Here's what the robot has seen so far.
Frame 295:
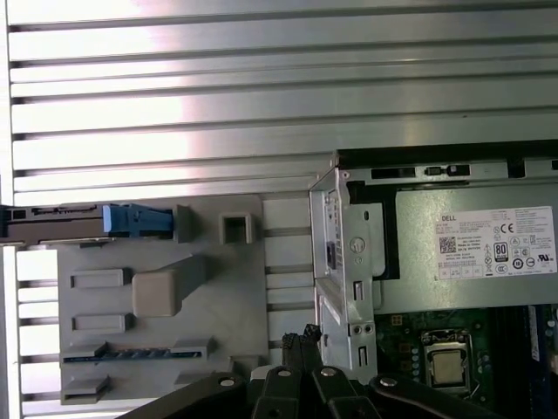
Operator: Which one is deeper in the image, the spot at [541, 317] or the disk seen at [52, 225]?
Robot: spot at [541, 317]
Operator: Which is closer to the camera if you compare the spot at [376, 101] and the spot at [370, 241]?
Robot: spot at [370, 241]
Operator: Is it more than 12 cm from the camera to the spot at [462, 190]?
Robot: Yes
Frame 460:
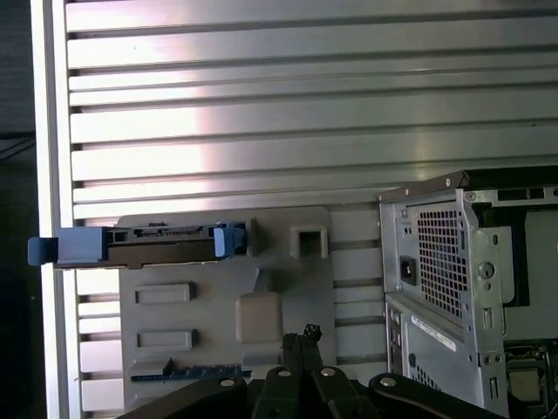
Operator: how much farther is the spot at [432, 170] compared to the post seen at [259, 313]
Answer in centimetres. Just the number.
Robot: 15.0
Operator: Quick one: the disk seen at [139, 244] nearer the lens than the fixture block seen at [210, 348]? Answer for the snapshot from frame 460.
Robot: Yes
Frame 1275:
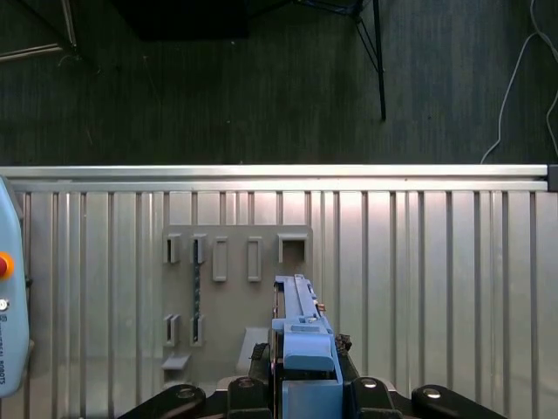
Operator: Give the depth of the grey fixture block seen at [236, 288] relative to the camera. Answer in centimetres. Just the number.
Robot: 47.0
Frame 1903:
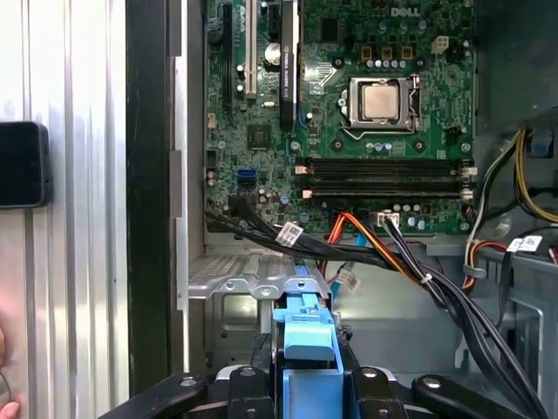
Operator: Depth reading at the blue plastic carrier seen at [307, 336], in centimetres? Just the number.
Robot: 11.7
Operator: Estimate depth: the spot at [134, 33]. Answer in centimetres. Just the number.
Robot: 15.6
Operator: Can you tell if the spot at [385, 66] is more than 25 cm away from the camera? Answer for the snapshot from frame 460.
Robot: Yes
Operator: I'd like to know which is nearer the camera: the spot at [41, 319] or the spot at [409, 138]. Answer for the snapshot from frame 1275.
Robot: spot at [41, 319]
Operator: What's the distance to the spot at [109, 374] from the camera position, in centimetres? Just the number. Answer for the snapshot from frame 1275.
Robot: 47.9
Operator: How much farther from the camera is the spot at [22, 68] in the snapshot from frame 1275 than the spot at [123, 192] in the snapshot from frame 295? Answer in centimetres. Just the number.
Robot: 94.0
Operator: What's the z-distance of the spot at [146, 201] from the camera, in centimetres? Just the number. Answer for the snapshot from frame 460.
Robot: 36.0
